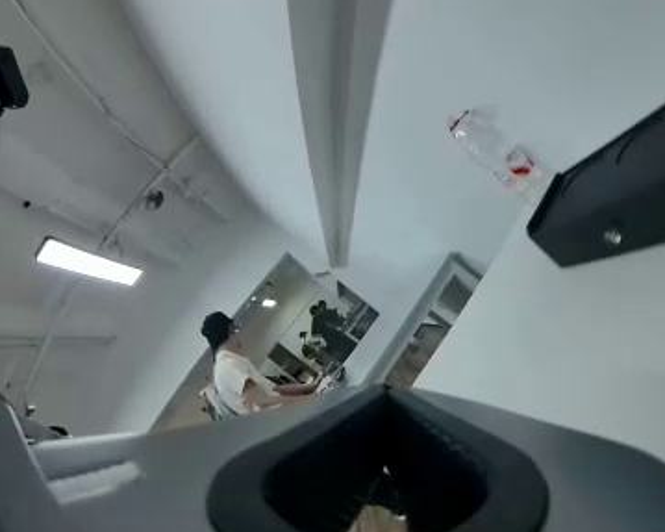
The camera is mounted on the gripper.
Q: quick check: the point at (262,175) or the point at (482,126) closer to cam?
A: point at (482,126)
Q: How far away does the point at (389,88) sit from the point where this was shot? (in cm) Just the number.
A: 69.2
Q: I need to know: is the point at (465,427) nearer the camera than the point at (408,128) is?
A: Yes.
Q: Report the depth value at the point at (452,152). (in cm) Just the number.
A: 72.6
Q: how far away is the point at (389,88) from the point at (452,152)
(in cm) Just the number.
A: 26.3
